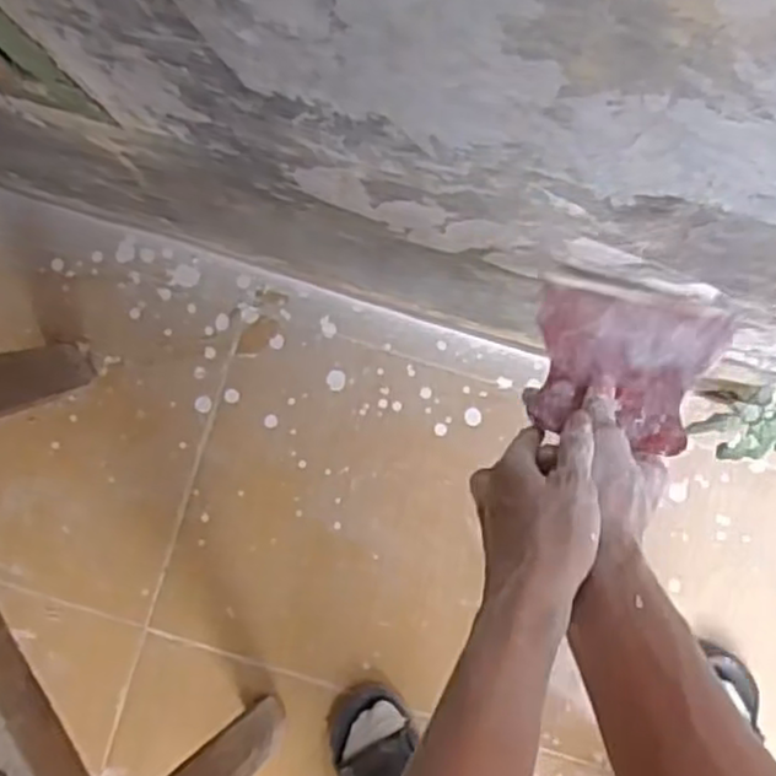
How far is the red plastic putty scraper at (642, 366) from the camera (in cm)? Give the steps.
Endpoints: (540, 302), (730, 344)
Real span: about 12.0 cm
Apparent span = sqrt((730 - 540)^2 + (344 - 302)^2) = 195 px
Focal length: about 870 px
Distance = focal length * real span / apparent span = 870 * 12.0 / 195 = 53.5 cm
